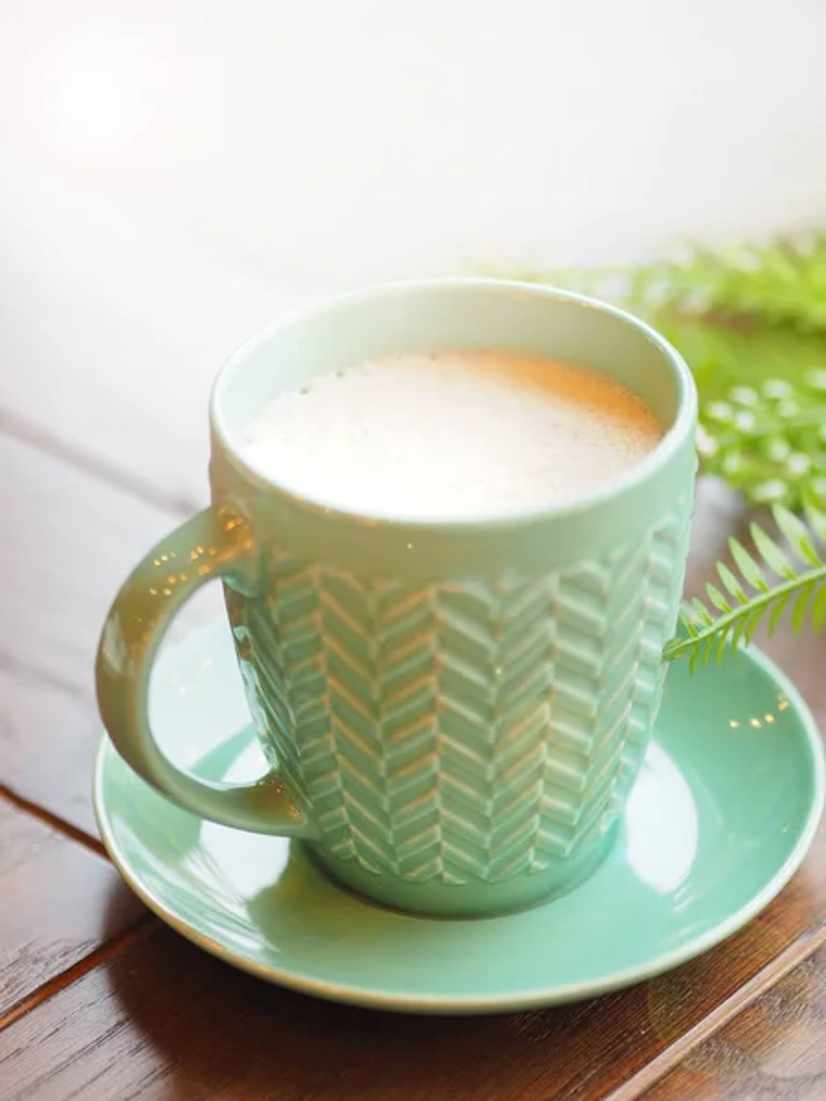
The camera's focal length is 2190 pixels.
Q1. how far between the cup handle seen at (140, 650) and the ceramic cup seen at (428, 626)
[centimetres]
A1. About 5cm

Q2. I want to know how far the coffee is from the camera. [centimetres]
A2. About 41cm

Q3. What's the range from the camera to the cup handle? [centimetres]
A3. About 38cm

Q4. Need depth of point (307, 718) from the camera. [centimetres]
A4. About 40cm

